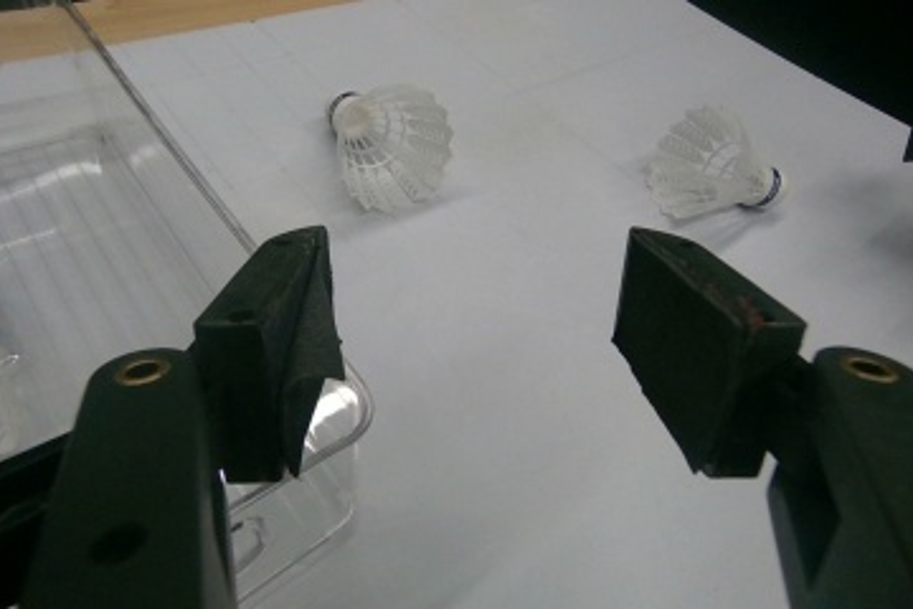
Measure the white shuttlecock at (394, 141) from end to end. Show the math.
True span ≈ 6.1 cm
Opposite edges: (380, 86), (411, 204)
Span in the image = sqrt((411 - 380)^2 + (204 - 86)^2) = 122 px
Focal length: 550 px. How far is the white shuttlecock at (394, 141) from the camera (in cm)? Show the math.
Distance = focal length * true span / span in the image = 550 * 6.1 / 122 = 27.5 cm
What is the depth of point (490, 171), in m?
0.32
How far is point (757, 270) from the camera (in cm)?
30.7
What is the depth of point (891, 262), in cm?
33.3
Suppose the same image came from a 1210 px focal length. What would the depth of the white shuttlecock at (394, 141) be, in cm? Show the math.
Distance = focal length * true span / span in the image = 1210 * 6.1 / 122 = 60.5 cm
